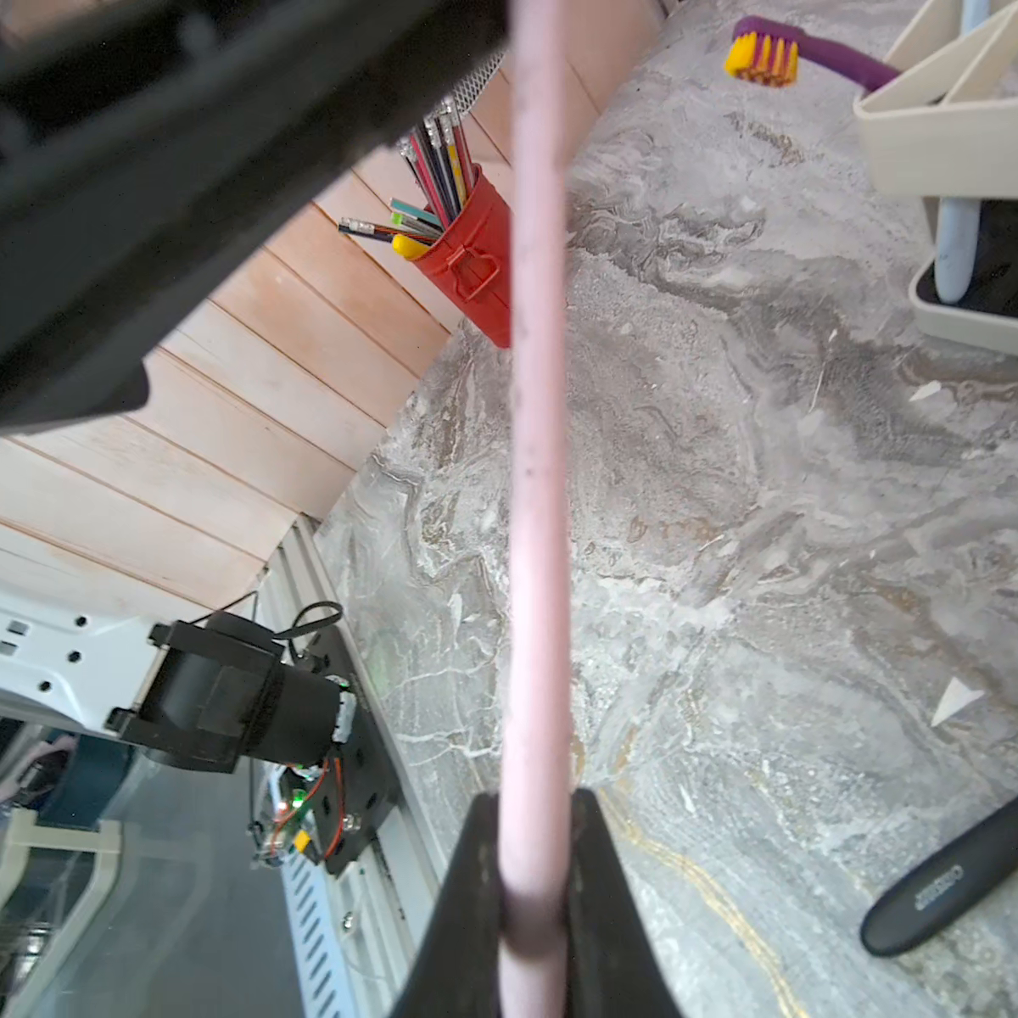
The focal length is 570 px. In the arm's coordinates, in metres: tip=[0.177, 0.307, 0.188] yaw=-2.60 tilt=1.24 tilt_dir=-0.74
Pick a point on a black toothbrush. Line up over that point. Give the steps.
Black toothbrush: at (946, 885)
Spot straight below the gripper: (856, 913)
Error right in the picture ~ 0.031 m
Error up in the picture ~ 0.006 m
Picture right, in the arm's axes = (cos(yaw), sin(yaw)) = (cos(-2.60), sin(-2.60)) = (-0.857, -0.516)
Picture up, in the arm's axes = (-sin(yaw), cos(yaw)) = (0.516, -0.857)
Move = error right * picture right + error up * picture up = 0.031 * (-0.857, -0.516) + 0.006 * (0.516, -0.857) = (-0.023, -0.021) m
Goal = tip + move = (0.177, 0.307) + (-0.023, -0.021) = (0.154, 0.286) m
Length of the move = sqrt((-0.023)**2 + (-0.021)**2) = 0.031 m
Lined up to begin with (within 0.02 m)? 0.031 >= 0.02, so no
